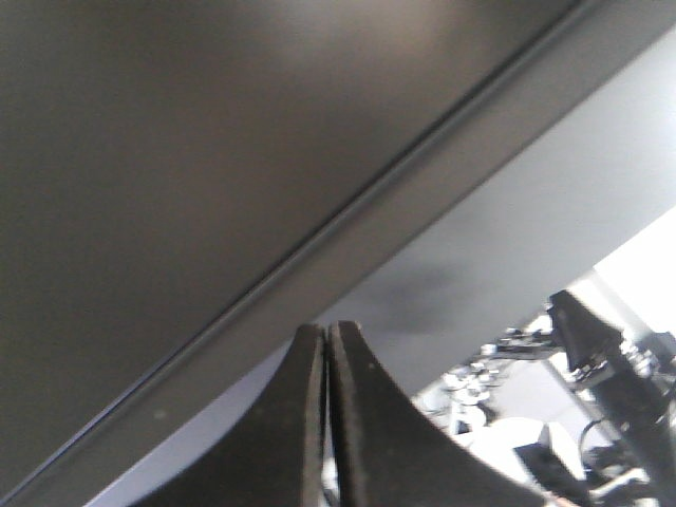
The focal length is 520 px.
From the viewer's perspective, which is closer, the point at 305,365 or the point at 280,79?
the point at 305,365

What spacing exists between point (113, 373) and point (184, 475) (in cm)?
17.6

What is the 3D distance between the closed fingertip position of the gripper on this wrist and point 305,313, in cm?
6.6

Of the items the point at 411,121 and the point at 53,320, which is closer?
the point at 411,121

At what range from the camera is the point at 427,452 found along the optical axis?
0.227 feet

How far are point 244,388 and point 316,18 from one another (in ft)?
0.449

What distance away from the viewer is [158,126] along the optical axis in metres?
0.206

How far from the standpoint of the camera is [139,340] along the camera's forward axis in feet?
0.697

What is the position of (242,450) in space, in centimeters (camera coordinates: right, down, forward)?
(-1.1, 3.0, 7.1)

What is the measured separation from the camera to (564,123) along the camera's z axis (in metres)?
0.167

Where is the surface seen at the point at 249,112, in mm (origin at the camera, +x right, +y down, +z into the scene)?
(-30, -46, 205)

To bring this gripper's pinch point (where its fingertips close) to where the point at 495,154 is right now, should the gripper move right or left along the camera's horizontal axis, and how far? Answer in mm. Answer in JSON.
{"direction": "right", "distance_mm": 56}

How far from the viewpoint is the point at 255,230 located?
19.7 centimetres

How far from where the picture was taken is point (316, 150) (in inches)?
7.97

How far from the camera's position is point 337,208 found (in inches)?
8.14

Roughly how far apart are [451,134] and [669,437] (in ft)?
1.566

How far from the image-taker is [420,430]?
0.076 m

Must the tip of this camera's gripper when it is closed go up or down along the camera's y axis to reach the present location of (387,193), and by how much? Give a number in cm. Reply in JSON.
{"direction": "up", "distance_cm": 4.4}

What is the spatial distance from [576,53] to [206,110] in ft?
0.439

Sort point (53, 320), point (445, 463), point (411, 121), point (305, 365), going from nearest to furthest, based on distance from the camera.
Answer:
1. point (445, 463)
2. point (305, 365)
3. point (411, 121)
4. point (53, 320)

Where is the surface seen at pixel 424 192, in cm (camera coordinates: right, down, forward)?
(3.5, -1.3, 18.7)

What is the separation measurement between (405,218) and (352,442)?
12.4 cm

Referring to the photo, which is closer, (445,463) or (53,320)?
(445,463)

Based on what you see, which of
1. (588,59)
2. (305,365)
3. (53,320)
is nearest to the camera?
(305,365)

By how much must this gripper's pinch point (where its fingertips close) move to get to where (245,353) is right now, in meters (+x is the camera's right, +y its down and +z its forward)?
(-0.029, 0.014, 0.066)

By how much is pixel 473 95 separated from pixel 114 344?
6.70 inches

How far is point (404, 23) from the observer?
185 millimetres
